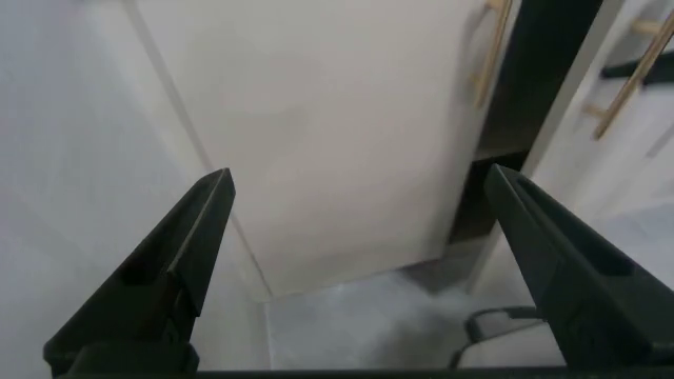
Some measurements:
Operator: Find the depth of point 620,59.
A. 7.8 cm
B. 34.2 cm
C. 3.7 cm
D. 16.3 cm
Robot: B
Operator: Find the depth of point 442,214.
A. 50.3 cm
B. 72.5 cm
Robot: B
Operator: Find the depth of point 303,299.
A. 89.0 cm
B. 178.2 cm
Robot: A
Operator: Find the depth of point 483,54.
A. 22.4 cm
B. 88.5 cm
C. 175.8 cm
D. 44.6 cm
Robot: D
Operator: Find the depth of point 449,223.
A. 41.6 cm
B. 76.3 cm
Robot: B
